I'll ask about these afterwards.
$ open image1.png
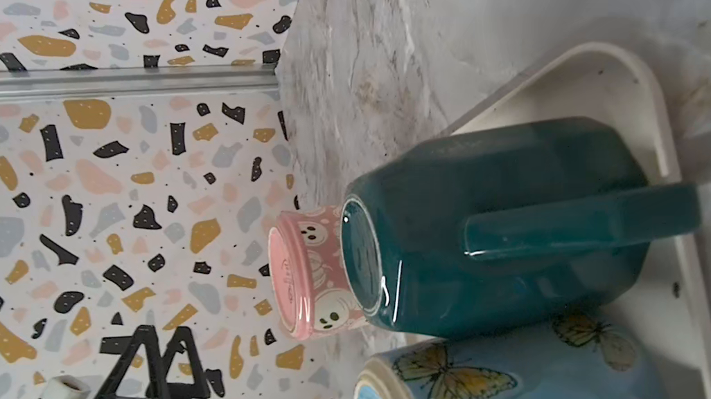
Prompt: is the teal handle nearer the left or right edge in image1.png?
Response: right

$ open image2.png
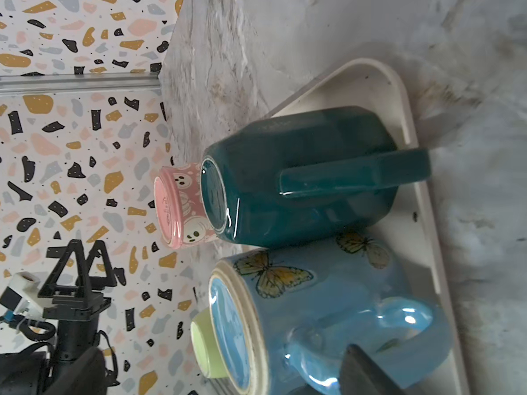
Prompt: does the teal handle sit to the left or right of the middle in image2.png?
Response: right

